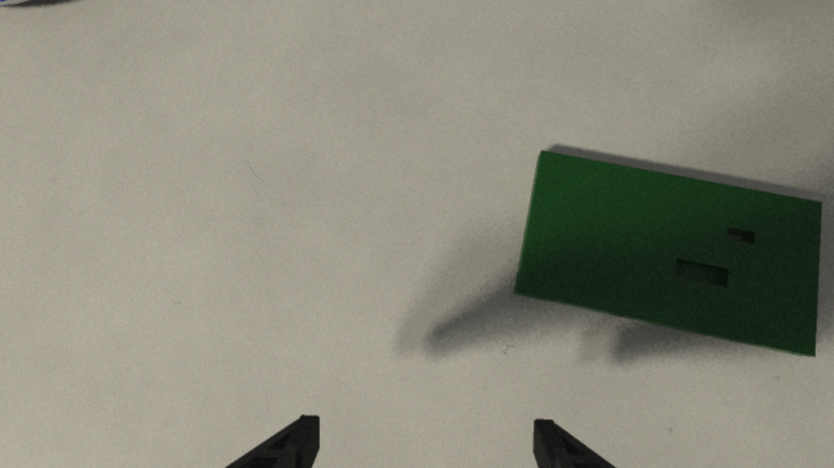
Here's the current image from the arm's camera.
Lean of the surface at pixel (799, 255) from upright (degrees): 90
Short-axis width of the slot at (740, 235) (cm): 0.4
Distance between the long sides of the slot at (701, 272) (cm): 0.7
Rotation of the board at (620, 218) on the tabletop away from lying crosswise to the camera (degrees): 13
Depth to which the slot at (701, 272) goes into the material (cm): 0.6
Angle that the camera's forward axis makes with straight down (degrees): 12
